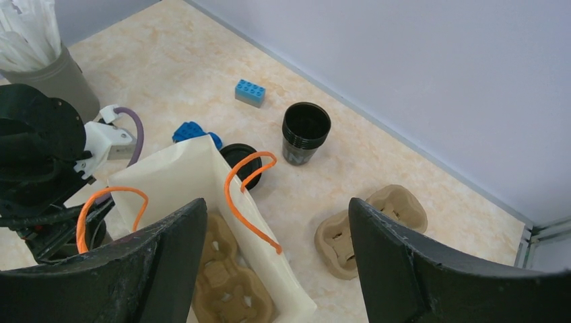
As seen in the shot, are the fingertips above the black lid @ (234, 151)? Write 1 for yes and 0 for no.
0.
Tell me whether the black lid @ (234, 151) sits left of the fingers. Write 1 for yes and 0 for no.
1
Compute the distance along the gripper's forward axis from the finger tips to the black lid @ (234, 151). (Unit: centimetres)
31.2 centimetres along the approach axis.
